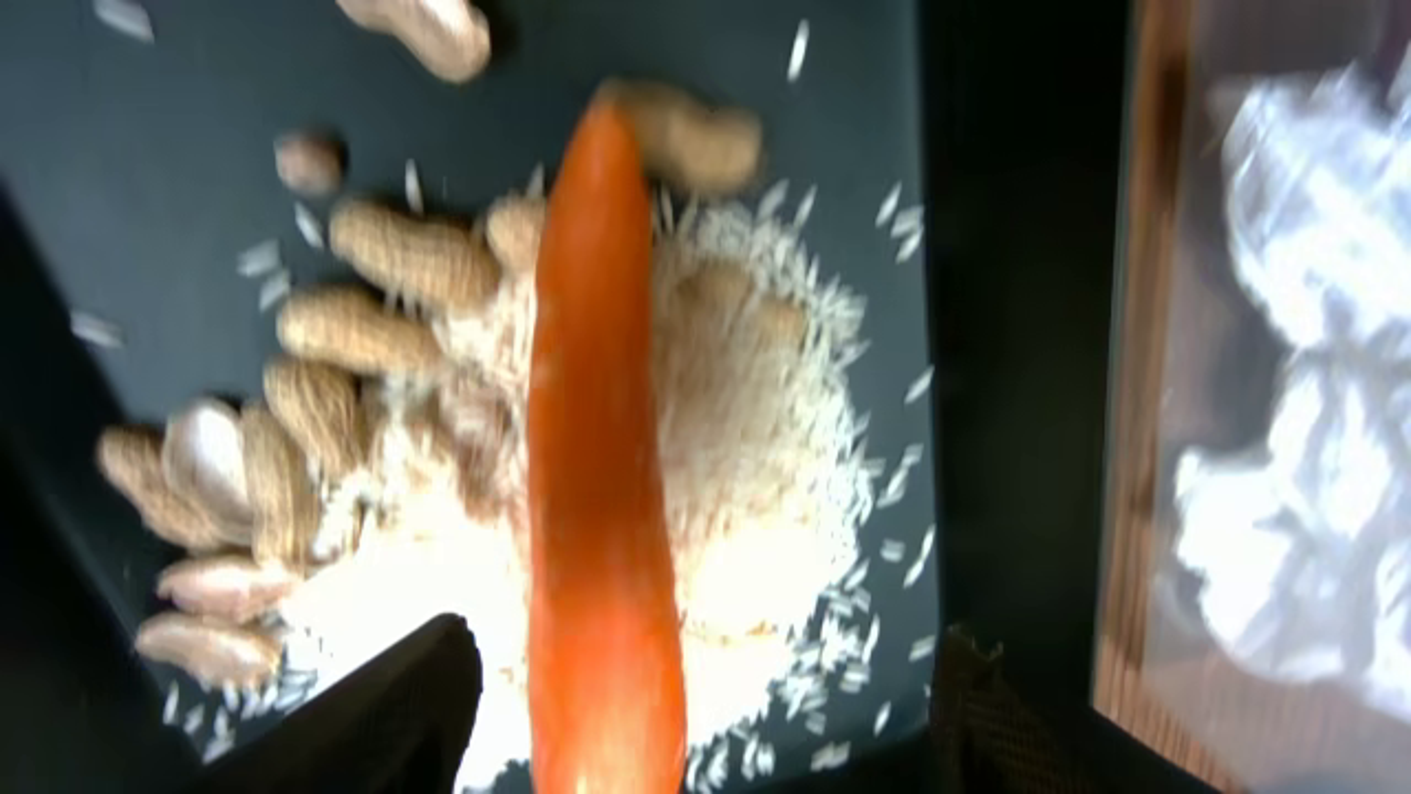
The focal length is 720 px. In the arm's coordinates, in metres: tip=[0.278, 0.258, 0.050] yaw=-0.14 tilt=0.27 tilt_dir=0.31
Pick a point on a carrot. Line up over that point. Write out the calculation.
Carrot: at (605, 625)
Spot straight below the gripper: (638, 480)
Gap right in the picture ≈ -0.011 m
Gap up in the picture ≈ -0.007 m
Picture right, in the arm's axes = (cos(yaw), sin(yaw)) = (cos(-0.14), sin(-0.14)) = (0.990, -0.140)
Picture up, in the arm's axes = (-sin(yaw), cos(yaw)) = (0.140, 0.990)
Move = gap right * picture right + gap up * picture up = -0.011 * (0.990, -0.140) + (-0.007) * (0.140, 0.990) = (-0.012, -0.005) m
Target = tip + move = (0.278, 0.258) + (-0.012, -0.005) = (0.266, 0.253) m
Distance to move = sqrt((-0.012)^2 + (-0.005)^2) = 0.013 m
Already lined up (within 0.02 m)? 0.013 < 0.02, so yes
